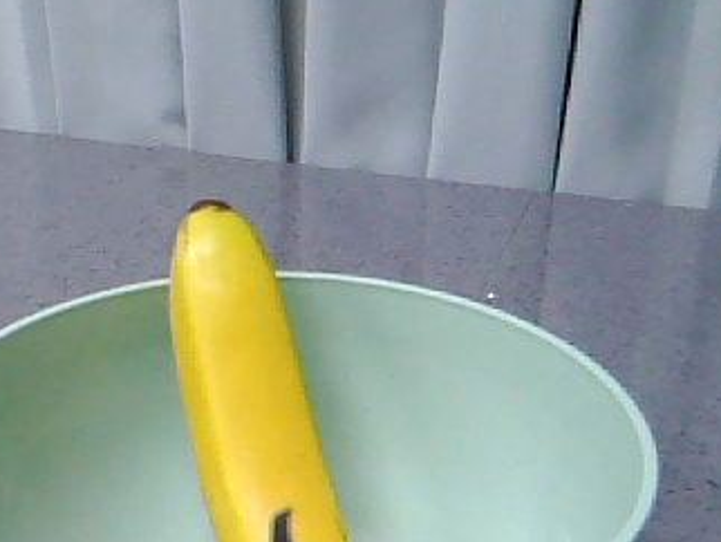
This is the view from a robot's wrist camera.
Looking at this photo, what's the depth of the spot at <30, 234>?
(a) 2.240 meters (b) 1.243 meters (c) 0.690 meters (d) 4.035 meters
c
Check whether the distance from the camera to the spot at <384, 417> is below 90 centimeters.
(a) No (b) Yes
b
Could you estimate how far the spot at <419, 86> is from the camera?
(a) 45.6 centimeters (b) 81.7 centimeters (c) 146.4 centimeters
b
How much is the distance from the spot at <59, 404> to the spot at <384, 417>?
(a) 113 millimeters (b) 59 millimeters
a
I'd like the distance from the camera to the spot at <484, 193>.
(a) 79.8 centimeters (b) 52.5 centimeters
a
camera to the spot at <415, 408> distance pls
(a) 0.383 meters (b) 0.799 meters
a
